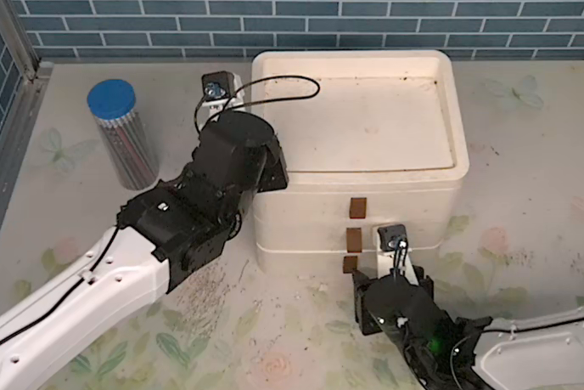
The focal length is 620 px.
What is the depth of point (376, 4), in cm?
117.1
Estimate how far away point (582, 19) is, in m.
1.205
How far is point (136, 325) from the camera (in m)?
0.900
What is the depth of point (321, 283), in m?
0.945
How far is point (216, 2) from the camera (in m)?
1.170
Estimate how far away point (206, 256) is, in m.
0.575
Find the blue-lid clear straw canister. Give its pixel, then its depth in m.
(113, 100), 0.903 m
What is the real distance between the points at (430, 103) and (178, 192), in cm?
39.8
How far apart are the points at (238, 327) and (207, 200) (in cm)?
38.0
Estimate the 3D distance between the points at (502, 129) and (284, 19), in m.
0.458
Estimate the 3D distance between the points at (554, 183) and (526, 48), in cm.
31.7
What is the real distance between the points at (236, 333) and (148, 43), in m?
0.615
